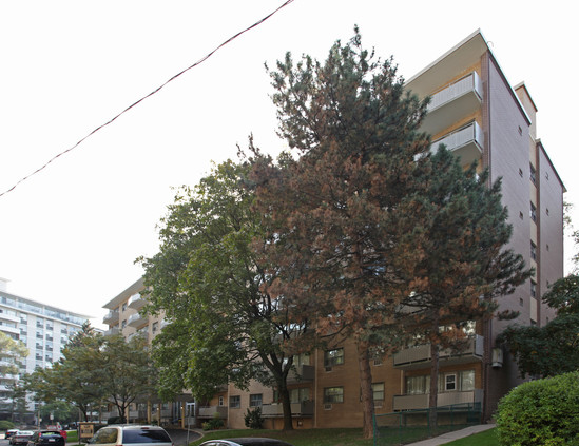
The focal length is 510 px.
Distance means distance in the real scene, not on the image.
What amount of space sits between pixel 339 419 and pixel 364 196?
689 inches

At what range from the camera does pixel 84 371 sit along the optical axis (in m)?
33.5

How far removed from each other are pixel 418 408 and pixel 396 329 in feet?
28.1

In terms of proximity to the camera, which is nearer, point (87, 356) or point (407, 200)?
point (407, 200)

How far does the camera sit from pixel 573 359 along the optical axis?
66.6ft

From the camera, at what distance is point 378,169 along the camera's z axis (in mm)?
15880

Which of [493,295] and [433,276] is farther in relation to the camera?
[493,295]

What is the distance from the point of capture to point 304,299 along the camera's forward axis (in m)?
16.0

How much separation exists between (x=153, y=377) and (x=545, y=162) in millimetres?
30660

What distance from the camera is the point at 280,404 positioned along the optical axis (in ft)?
103

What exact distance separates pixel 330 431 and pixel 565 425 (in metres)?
16.1

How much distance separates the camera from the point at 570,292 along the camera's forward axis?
894 inches

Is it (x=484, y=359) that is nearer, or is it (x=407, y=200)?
(x=407, y=200)

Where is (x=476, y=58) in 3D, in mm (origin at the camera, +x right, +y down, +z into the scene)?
(9393, -8270, 25668)

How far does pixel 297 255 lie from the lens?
16.2 m

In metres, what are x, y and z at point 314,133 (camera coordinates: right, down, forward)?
(0.90, -3.19, 18.21)

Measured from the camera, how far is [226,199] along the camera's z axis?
24849 millimetres

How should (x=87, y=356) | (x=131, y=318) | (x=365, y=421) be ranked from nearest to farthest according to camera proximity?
(x=365, y=421) → (x=87, y=356) → (x=131, y=318)

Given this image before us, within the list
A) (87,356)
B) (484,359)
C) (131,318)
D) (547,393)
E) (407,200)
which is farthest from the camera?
(131,318)

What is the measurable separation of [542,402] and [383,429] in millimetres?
7286

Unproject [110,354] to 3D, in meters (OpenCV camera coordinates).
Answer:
(-12.21, 8.99, 34.76)

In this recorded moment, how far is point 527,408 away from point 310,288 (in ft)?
26.6

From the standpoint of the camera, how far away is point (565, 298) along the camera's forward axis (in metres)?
22.4
